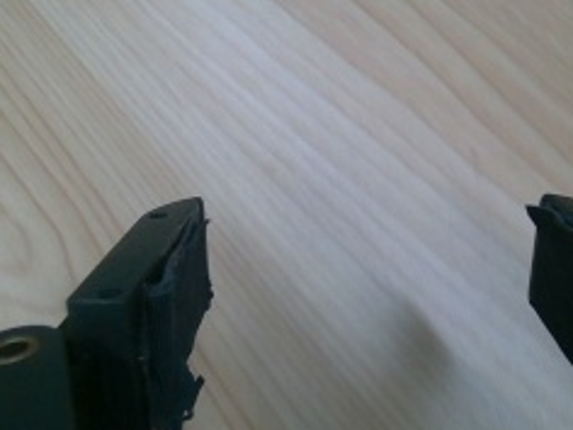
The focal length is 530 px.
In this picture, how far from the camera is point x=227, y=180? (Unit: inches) Somewhere near 5.4 inches.
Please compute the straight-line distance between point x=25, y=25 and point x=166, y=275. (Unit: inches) Close to 4.4 inches.
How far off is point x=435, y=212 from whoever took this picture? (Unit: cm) 13.9 centimetres, roughly.
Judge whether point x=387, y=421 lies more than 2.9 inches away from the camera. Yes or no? yes
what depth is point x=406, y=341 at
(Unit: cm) 12.7 centimetres, roughly.
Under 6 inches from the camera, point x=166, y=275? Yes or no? yes
